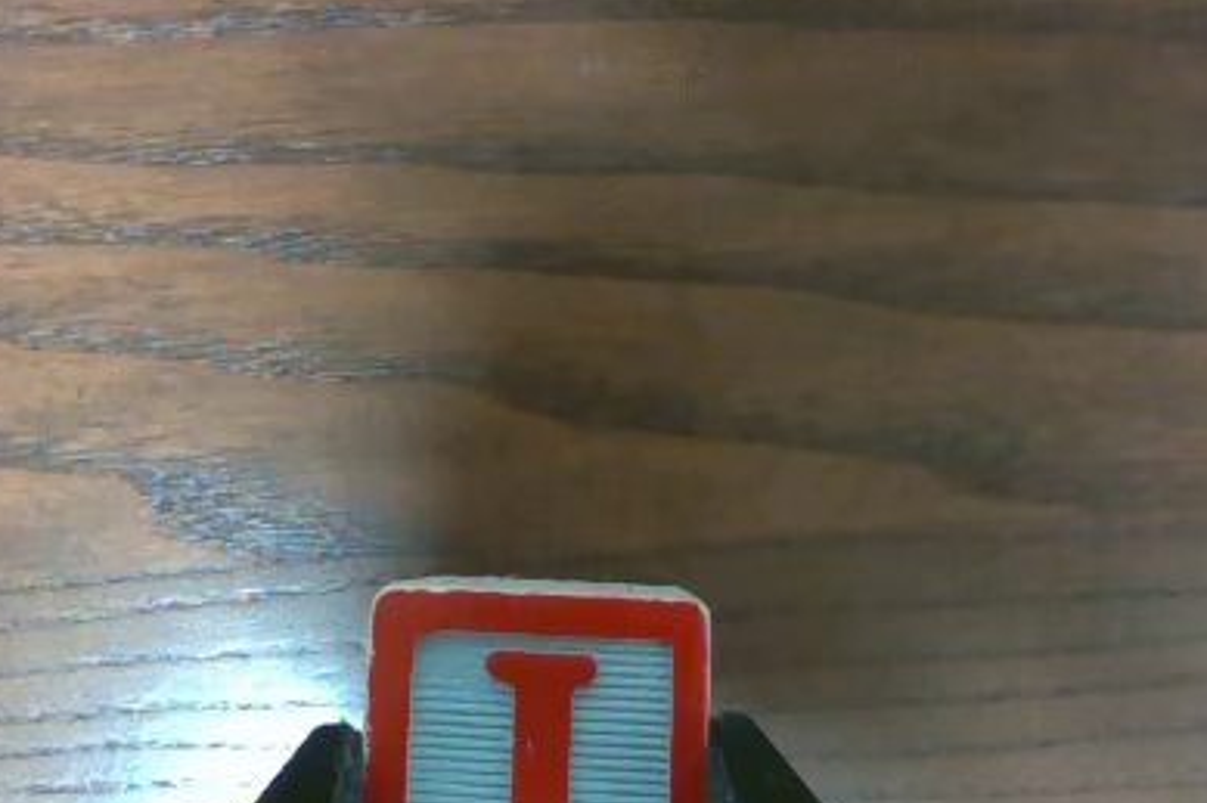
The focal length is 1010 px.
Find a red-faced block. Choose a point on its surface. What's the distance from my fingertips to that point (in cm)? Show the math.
Where the fingertips would meet: at (513, 801), depth ~ 9.5 cm
Red-faced block: at (541, 680), depth ~ 8.5 cm
Ahead = object depth - fingertip depth = 8.5 - 9.5 = -1.0 cm
Right of the fingertips ~ 0.2 cm
Down from the fingertips ~ -1.4 cm
Distance = sqrt(ahead**2 + right**2 + down**2) = sqrt((-1.0)**2 + 0.2**2 + (-1.4)**2) = 1.7 cm
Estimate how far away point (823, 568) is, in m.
0.12
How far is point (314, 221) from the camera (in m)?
0.12
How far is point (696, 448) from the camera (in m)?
0.12
